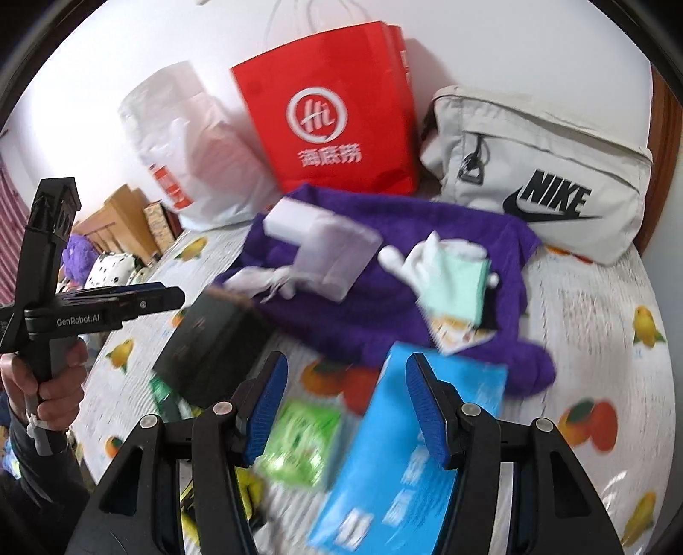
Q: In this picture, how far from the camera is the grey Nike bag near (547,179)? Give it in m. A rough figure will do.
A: About 0.22 m.
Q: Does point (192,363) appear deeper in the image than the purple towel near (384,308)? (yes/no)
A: No.
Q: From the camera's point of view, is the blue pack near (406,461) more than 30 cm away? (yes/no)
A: No.
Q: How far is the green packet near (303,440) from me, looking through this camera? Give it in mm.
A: About 179 mm.
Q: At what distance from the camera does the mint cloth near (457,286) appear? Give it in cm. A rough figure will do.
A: About 23 cm.
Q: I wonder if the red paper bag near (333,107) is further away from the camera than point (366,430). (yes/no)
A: Yes.
